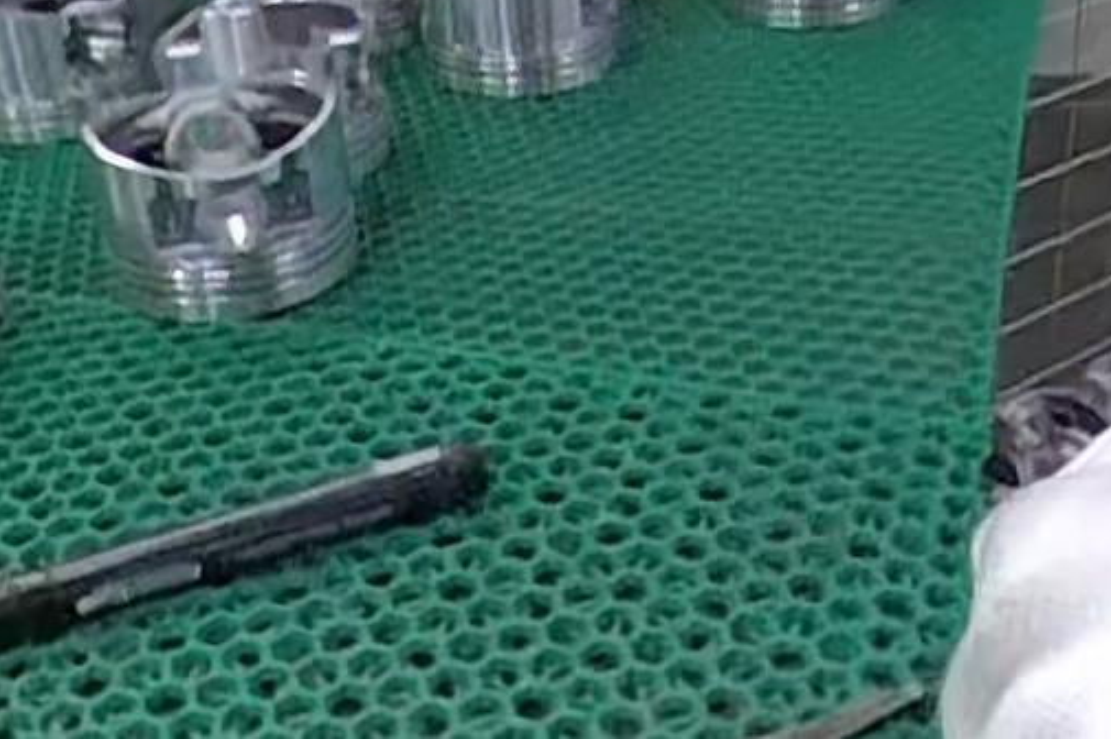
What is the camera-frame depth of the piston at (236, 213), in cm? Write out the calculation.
Edge pixels: (104, 223), (352, 179)
Actual size across the line of sight ≈ 8.7 cm
Size in pixels = √((352 − 104)² + (223 − 179)²) = 252 px
Focal length ≈ 1530 px
Distance from the camera = focal length × actual size / size in pixels = 1530 × 8.7 / 252 = 52.8 cm
